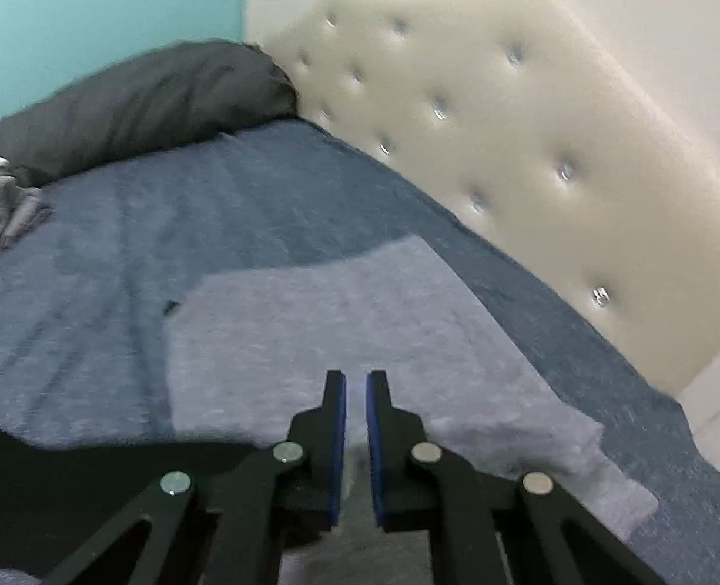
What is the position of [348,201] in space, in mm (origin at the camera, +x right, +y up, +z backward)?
(-16, 124, -486)

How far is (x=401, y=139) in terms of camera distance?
1.661 ft

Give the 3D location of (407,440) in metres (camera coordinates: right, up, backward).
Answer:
(0.012, -0.038, -0.087)

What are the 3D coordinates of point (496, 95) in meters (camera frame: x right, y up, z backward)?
(0.156, 0.224, -0.346)

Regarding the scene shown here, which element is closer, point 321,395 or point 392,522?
point 392,522

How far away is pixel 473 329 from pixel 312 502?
0.615 ft

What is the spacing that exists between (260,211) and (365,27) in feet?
1.13

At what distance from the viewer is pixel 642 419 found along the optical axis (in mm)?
256

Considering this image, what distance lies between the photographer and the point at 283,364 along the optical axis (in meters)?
0.21

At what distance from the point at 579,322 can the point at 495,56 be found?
31.3 cm

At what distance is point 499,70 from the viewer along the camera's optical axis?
1.075 feet

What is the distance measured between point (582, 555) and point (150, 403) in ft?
1.08

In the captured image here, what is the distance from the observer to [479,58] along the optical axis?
0.34m

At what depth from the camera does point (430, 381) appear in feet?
0.67

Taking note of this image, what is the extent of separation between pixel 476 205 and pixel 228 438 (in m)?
0.39

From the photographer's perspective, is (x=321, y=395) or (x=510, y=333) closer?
(x=321, y=395)

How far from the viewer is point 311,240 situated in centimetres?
43.0

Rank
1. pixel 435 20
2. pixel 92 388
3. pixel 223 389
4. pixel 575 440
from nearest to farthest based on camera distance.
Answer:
1. pixel 575 440
2. pixel 223 389
3. pixel 92 388
4. pixel 435 20

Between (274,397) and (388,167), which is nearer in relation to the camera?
(274,397)

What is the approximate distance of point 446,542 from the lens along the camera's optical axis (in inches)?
2.08

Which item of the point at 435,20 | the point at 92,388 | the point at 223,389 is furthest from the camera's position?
the point at 435,20

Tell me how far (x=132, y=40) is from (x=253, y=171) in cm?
69.8

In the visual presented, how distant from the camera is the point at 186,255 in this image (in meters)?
0.41
